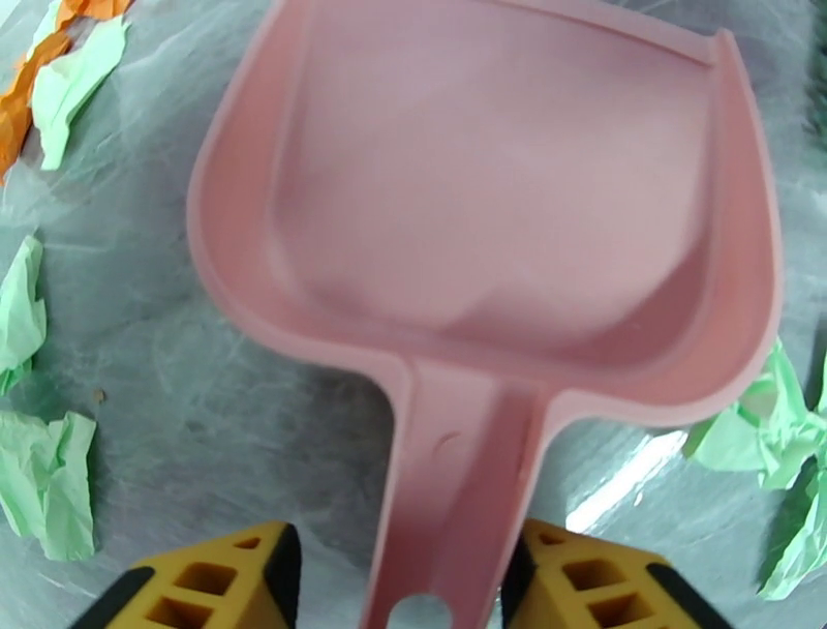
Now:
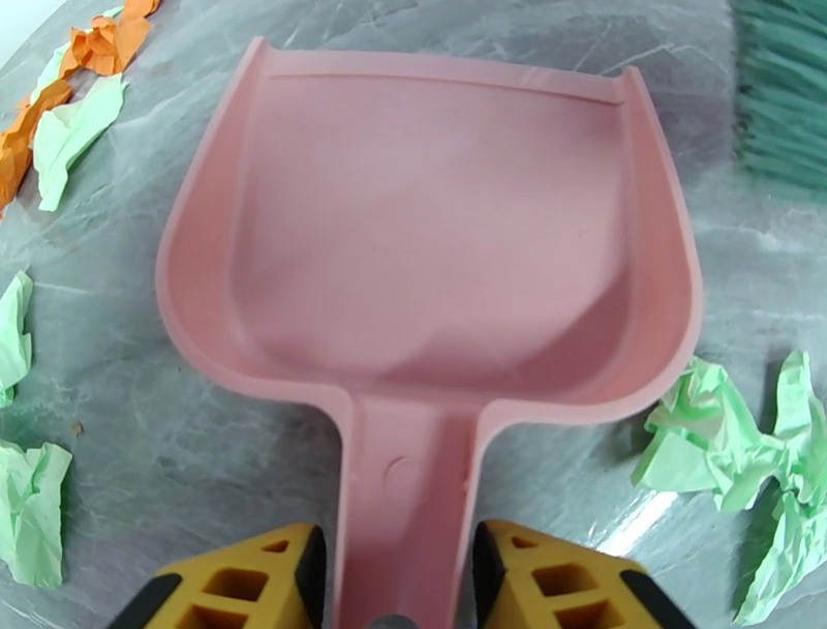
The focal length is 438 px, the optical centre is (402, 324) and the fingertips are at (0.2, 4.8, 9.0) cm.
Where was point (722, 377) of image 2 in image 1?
[776, 347]
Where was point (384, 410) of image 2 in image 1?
[439, 379]
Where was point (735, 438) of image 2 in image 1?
[783, 413]
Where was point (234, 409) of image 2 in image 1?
[264, 368]
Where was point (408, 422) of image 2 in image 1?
[465, 395]
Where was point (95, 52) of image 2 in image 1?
[92, 0]
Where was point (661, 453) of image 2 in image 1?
[715, 428]
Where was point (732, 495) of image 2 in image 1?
[776, 475]
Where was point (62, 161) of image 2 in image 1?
[63, 115]
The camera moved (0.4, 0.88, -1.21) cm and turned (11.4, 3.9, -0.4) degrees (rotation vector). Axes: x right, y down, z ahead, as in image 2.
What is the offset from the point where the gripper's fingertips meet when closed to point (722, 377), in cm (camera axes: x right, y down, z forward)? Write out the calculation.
Same point in image 1: (776, 347)
Lens distortion: too large to triangulate
Estimated depth ≈ 10.2 cm
Right of the camera ≈ 9.6 cm
Down from the camera ≈ 1.6 cm
From the fingertips = (right, down, depth) - fingertips = (9.6, 1.6, 10.2) - (0.2, 4.8, 9.0) = (9.4, -3.2, 1.2) cm
Is that point where the fingertips would close? no
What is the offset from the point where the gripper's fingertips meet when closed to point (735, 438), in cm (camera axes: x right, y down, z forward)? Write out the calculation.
Same point in image 1: (783, 413)
Lens distortion: small
Corrected for the turn = (783, 413) rotated by (-11.4, -3.9, 0.4) degrees = (754, 504)
Disparity in y = 504 - 438 = 66 px
Pixels from centre = 504 - 324 = 180 px
Depth = (focal length · move down - pixels from centre · move ahead) / disparity = (438 · 0.88 - 180 · (-1.21)) / 66 = (385.44 - (-217.8)) / 66 = 603.24 / 66 = 9.1 cm
Right of the camera ≈ 9.5 cm
Down from the camera ≈ 3.2 cm
From the fingertips = (right, down, depth) - fingertips = (9.5, 3.2, 9.1) - (0.2, 4.8, 9.0) = (9.3, -1.6, 0.1) cm
Is that point where the fingertips would close? no
